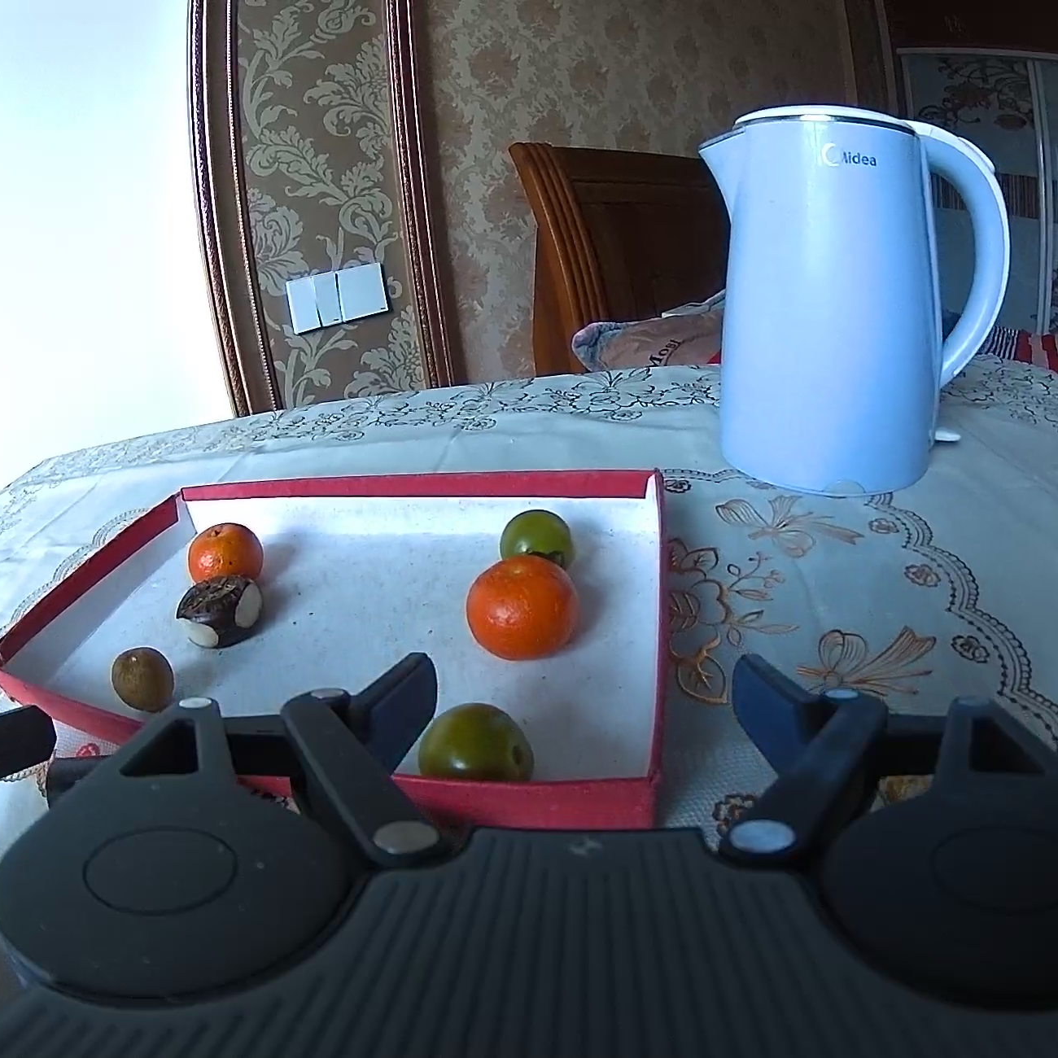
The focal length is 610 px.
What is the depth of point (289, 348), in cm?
88.4
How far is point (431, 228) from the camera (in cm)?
99.5
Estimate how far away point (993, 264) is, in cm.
30.7
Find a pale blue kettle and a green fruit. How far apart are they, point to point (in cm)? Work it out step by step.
Pale blue kettle: pixel (835, 361), depth ~ 32.0 cm
Green fruit: pixel (536, 531), depth ~ 26.7 cm
Difference in the image plane ~ 19.0 cm
Depth difference = 32.0 - 26.7 = 5.3 cm
Distance = sqrt(difference in the image plane**2 + depth difference**2) = sqrt(19.0**2 + 5.3**2) = 19.7 cm
